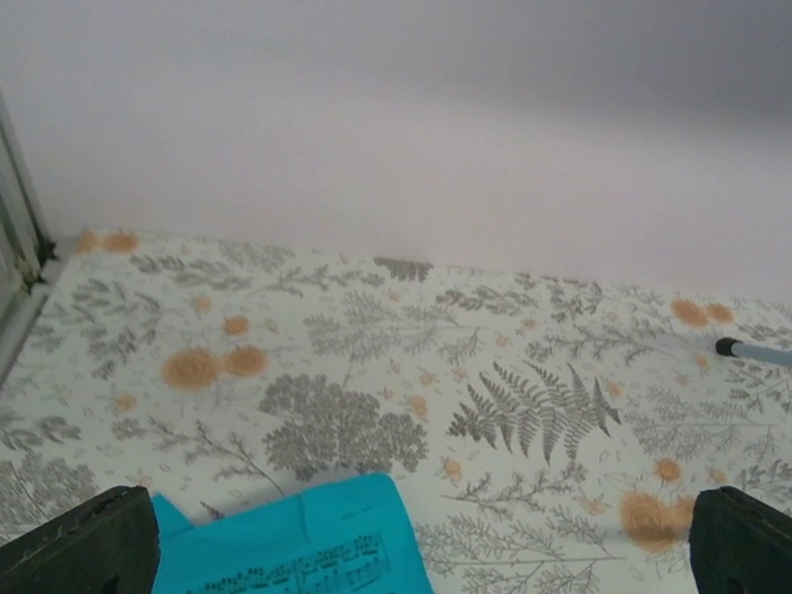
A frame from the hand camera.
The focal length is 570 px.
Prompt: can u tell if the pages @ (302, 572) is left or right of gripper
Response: Left

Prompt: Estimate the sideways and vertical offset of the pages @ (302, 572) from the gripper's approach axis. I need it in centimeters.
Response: 7.1 cm left, 21.3 cm down

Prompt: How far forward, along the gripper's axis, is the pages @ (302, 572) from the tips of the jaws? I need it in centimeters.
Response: Approximately 17.1 cm

